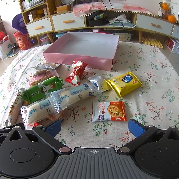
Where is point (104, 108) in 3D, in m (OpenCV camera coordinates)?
(0.032, 0.042, 0.216)

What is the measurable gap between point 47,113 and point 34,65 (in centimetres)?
26.9

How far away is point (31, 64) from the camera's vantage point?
376mm

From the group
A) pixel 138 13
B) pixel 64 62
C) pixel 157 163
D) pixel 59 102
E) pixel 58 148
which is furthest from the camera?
pixel 138 13

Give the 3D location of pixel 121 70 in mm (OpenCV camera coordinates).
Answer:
(97, -61, 304)

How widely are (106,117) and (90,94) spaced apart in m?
0.065

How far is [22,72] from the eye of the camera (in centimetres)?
35.1

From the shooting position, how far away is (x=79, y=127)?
0.671 ft

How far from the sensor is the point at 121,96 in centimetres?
23.4

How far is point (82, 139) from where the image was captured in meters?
0.187

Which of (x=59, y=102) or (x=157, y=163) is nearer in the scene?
(x=157, y=163)

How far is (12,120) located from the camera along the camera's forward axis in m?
0.205

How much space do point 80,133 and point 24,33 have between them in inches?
59.19

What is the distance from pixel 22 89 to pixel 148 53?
0.484 m

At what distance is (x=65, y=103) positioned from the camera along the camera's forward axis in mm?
195

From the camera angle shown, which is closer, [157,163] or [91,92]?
[157,163]

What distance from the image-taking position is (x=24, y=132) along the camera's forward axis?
72mm

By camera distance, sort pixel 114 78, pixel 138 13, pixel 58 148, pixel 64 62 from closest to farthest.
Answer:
1. pixel 58 148
2. pixel 114 78
3. pixel 64 62
4. pixel 138 13

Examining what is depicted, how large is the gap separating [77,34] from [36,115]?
1.321 ft

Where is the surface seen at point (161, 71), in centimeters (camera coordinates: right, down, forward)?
(24.5, -6.4, 28.8)

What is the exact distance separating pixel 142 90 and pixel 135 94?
0.024m

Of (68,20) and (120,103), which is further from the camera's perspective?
(68,20)

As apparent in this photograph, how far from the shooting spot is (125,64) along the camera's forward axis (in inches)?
12.56
